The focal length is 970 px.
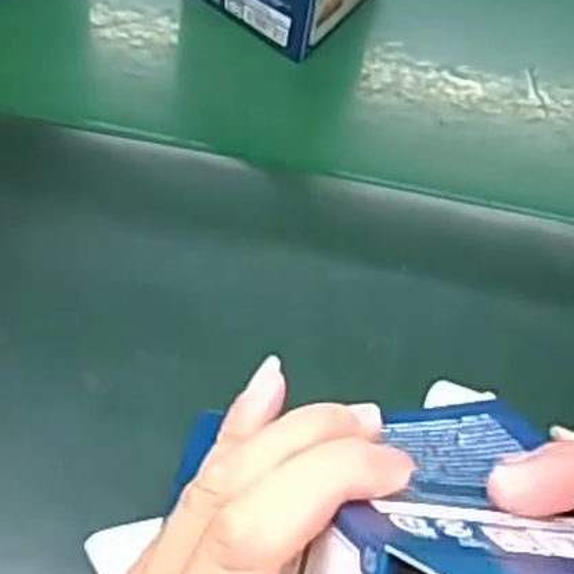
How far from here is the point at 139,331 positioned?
423 millimetres

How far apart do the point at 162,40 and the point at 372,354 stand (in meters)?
0.196

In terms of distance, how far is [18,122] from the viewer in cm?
43.3

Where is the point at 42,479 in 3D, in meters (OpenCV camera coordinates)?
(-0.097, 0.075, 0.396)

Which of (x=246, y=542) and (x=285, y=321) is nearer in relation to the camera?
(x=246, y=542)

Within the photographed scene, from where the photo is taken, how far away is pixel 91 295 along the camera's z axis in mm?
426

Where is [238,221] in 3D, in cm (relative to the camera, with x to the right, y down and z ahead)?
(-2.2, -3.0, 44.2)

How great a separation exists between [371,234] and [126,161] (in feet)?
0.387

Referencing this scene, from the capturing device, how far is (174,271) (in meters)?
0.432

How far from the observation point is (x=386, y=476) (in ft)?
0.743

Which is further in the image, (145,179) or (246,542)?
(145,179)

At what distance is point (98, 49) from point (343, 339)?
26.4cm

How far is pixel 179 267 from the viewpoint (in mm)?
432

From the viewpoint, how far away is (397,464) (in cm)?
23.1

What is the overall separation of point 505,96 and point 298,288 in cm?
16.0

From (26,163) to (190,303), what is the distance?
9.8cm

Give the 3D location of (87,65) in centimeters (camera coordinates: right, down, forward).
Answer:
(-12.4, -13.7, 58.5)

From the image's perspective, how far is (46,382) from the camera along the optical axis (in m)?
0.412

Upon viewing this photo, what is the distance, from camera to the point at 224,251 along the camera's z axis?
43.6cm

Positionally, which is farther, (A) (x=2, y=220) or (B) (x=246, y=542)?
(A) (x=2, y=220)

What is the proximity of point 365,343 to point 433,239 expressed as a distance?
5.9 centimetres
